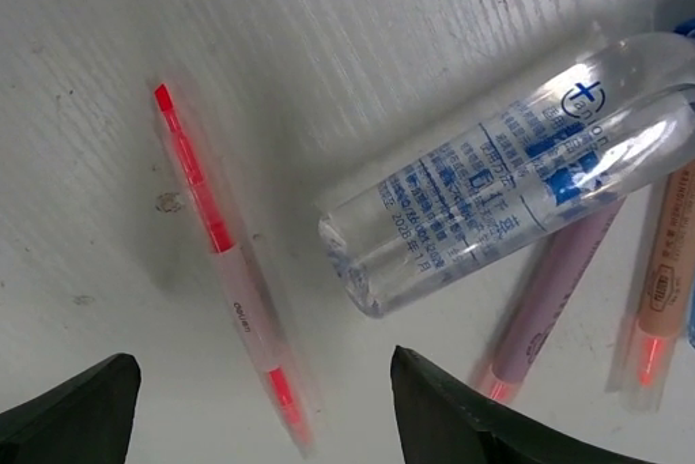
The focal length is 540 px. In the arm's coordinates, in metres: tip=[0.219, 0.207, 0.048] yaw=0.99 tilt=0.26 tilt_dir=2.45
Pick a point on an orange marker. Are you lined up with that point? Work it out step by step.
Orange marker: pixel (690, 197)
Spot straight below the gripper: (263, 304)
Gap right in the image ≈ 0.117 m
Gap up in the image ≈ 0.039 m
Image right, in the arm's axes = (cos(yaw), sin(yaw)) = (cos(0.99), sin(0.99)) = (0.549, 0.836)
Image up, in the arm's axes = (-sin(yaw), cos(yaw)) = (-0.836, 0.549)
Move = gap right × image right + gap up × image up = 0.117 × (0.549, 0.836) + 0.039 × (-0.836, 0.549) = (0.032, 0.119) m
New position = tip + move = (0.219, 0.207) + (0.032, 0.119) = (0.251, 0.326) m
Distance to move = √(0.032² + 0.119²) = 0.123 m
Lined up (within 0.02 m)? 0.123 ≥ 0.02, so no
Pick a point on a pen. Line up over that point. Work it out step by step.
Pen: pixel (571, 249)
Spot straight below the gripper: (263, 304)
Gap right in the image ≈ 0.090 m
Gap up in the image ≈ 0.022 m
Image right, in the arm's axes = (cos(yaw), sin(yaw)) = (cos(0.99), sin(0.99)) = (0.549, 0.836)
Image up, in the arm's axes = (-sin(yaw), cos(yaw)) = (-0.836, 0.549)
Move = gap right × image right + gap up × image up = 0.090 × (0.549, 0.836) + 0.022 × (-0.836, 0.549) = (0.031, 0.087) m
New position = tip + move = (0.219, 0.207) + (0.031, 0.087) = (0.250, 0.294) m
Distance to move = √(0.031² + 0.087²) = 0.092 m
Already lined up (within 0.02 m)? 0.092 ≥ 0.02, so no
